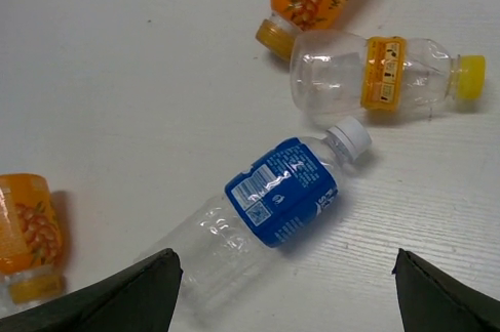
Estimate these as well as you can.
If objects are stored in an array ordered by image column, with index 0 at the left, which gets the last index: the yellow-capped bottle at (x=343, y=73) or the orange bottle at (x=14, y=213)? the yellow-capped bottle
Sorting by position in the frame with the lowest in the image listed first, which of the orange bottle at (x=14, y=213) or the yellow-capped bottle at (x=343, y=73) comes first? the orange bottle
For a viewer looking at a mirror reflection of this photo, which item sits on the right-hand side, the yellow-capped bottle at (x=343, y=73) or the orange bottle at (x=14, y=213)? the orange bottle
